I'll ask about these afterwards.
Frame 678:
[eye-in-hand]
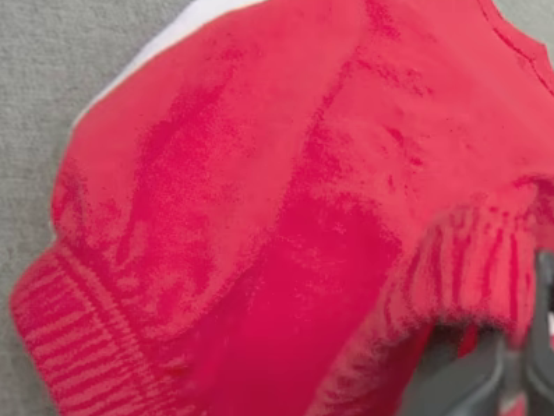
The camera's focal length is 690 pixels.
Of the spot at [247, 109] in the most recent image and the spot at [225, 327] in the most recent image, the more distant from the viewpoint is the spot at [247, 109] in the most recent image.
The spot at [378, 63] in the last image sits 278 mm from the camera.
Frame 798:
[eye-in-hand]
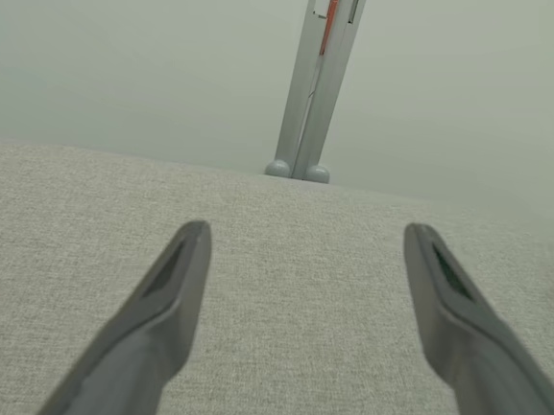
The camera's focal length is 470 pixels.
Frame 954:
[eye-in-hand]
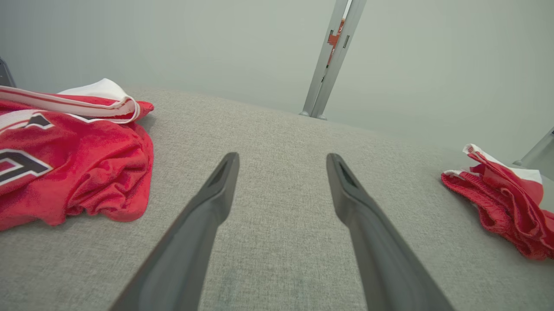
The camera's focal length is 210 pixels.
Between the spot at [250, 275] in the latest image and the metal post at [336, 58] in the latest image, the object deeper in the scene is the metal post at [336, 58] in the latest image.
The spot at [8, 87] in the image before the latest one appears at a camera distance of 650 mm.
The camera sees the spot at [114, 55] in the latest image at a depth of 620 mm.
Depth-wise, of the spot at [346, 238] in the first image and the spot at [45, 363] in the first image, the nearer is the spot at [45, 363] in the first image.
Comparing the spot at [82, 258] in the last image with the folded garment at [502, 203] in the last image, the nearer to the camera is the spot at [82, 258] in the last image.
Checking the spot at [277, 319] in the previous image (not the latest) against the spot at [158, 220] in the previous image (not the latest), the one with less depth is the spot at [277, 319] in the previous image (not the latest).
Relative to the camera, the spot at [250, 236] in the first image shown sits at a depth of 200 mm.
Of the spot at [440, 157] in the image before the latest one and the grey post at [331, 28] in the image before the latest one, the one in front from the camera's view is the grey post at [331, 28] in the image before the latest one.
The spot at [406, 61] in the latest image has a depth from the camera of 644 mm.
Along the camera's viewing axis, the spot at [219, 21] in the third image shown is 577 mm out.
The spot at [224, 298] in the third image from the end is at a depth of 187 mm.
